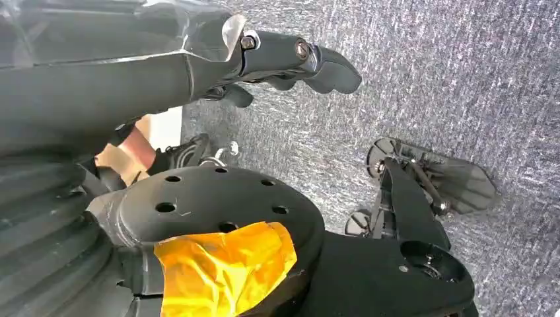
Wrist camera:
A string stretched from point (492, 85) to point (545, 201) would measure 0.13 meters.
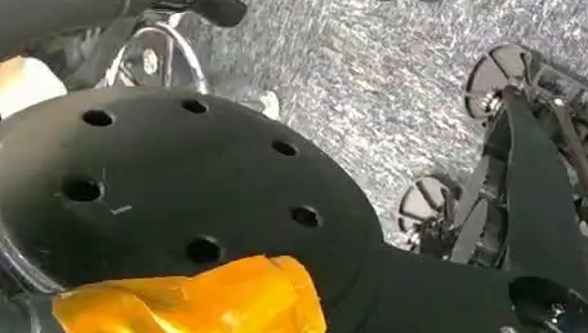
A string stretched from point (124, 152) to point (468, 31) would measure 0.33 meters.
